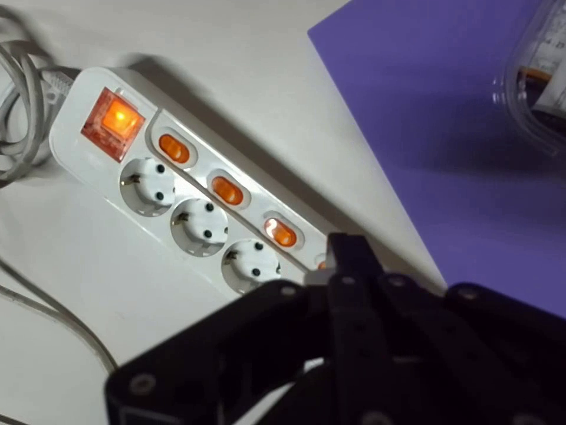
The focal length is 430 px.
Which of the point at <1, 144> and the large main switch at pixel <118, 121> is the camera farther from? Reply in plain English.
Answer:
In this photo, of the point at <1, 144> and the large main switch at pixel <118, 121>, the more distant one is the point at <1, 144>.
Looking at this photo, what's the depth of the point at <151, 309>? Give it in m. Reply in plain English.
Answer:
Seen from the camera, the point at <151, 309> lies at a depth of 0.35 m.
Is the point at <112, 365> farther from the camera than the point at <164, 159>, or is it the other way around? Reply in plain English.
Answer:
From the camera's viewpoint, the farther of the point at <112, 365> and the point at <164, 159> is the point at <112, 365>.
